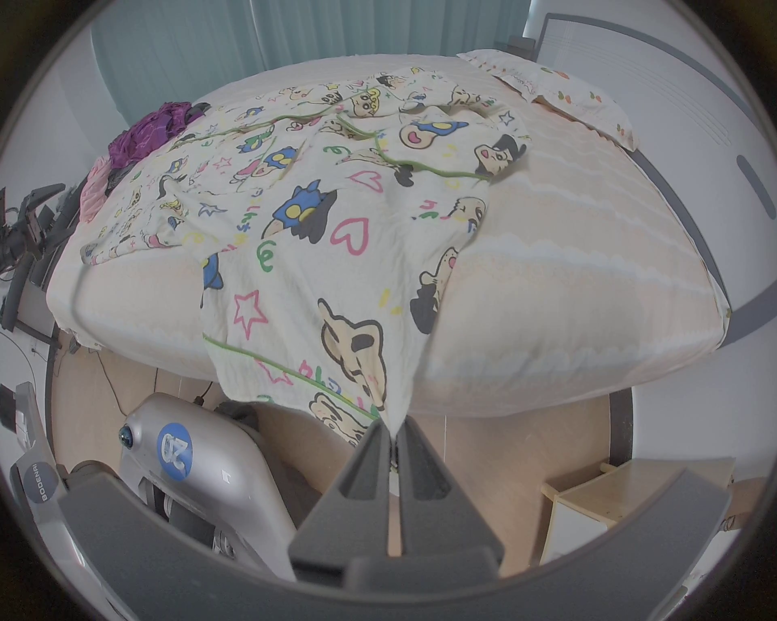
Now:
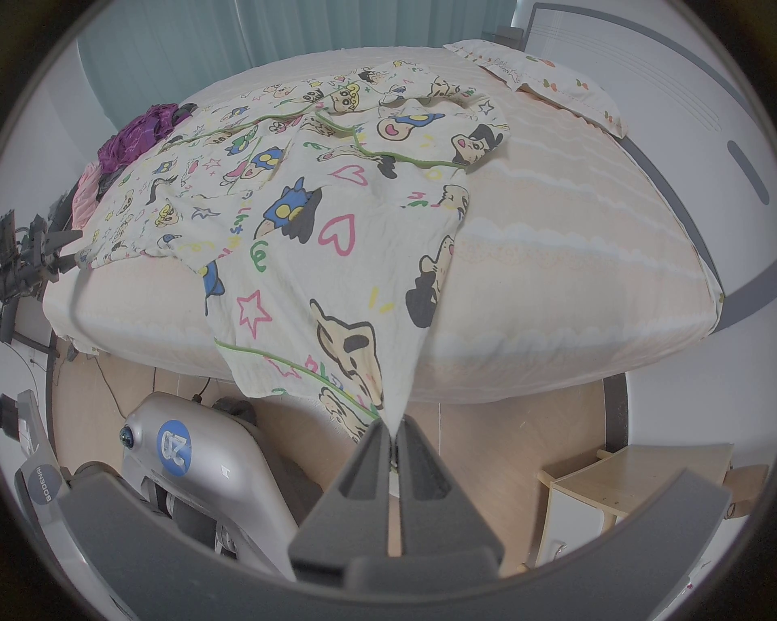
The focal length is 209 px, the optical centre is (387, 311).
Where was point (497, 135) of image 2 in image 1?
[520, 146]
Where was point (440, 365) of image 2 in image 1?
[465, 384]
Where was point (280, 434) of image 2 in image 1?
[282, 440]
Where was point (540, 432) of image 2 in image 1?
[545, 446]
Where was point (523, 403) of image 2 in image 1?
[530, 416]
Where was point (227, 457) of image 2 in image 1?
[229, 464]
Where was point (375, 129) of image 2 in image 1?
[398, 136]
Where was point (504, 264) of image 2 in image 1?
[532, 282]
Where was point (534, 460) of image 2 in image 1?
[539, 473]
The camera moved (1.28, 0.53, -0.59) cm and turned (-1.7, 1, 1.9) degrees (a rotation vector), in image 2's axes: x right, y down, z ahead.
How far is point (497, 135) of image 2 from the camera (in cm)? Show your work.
Match in image 1: (520, 146)
Lens distortion: too large to triangulate
Depth by eye ≈ 13.8 cm
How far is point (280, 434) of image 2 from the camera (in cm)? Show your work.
Match in image 1: (282, 440)
Lens distortion: too large to triangulate
Depth by eye ≈ 43.1 cm
